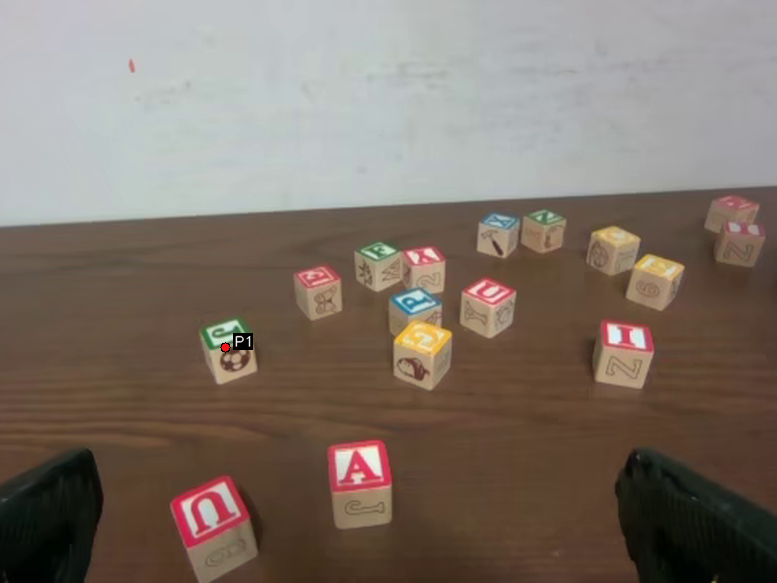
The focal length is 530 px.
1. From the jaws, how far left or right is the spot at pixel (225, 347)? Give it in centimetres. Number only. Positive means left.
+8.7
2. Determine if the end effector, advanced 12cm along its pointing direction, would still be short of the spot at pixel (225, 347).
Yep.
